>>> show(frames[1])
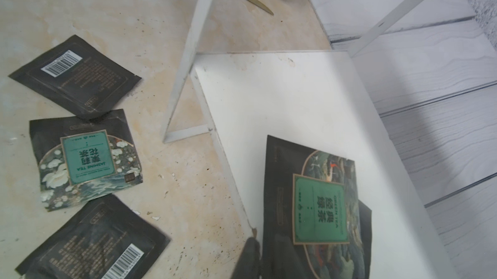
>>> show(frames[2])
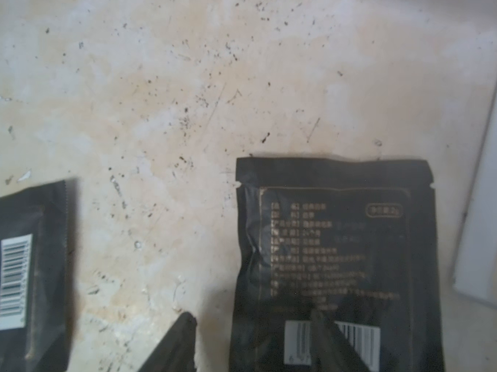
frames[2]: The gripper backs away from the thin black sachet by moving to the left.
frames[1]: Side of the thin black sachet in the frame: left.
